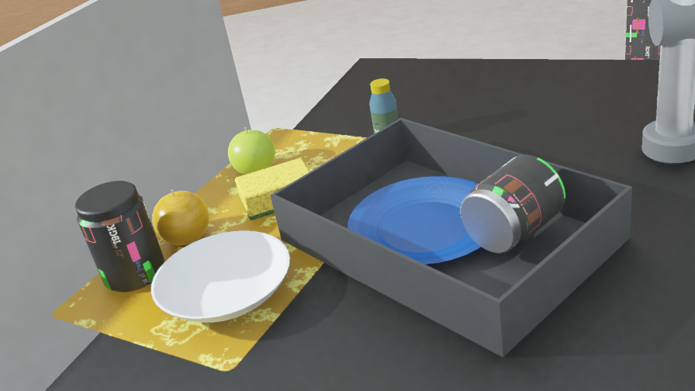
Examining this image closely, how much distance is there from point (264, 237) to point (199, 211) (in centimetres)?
11.5

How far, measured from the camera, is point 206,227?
1.071m

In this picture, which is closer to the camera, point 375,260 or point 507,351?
point 507,351

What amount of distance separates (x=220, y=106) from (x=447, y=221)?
0.857 metres

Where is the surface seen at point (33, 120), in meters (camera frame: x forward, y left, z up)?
(1.229, 0.516, 0.123)

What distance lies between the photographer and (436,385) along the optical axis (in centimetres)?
77.5

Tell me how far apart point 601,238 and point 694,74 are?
30.1 centimetres

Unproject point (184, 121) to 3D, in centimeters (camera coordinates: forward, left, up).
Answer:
(159.4, 34.8, 15.8)

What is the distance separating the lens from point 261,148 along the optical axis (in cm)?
118.5

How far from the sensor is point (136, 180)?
4.823 feet

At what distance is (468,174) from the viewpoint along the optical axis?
108.8cm

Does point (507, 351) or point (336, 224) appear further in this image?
point (336, 224)

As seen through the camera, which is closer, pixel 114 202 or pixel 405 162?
pixel 114 202

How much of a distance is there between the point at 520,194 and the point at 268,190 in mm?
388

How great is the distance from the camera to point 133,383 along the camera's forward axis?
2.791 ft

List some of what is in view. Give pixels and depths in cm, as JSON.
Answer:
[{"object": "plate", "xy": [417, 218], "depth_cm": 102.6}, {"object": "jar", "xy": [513, 203], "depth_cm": 86.5}, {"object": "bottle", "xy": [382, 105], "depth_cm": 118.8}, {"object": "bowl", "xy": [220, 276], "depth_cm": 99.2}]

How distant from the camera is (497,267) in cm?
91.8

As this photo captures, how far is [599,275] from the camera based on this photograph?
2.891 ft
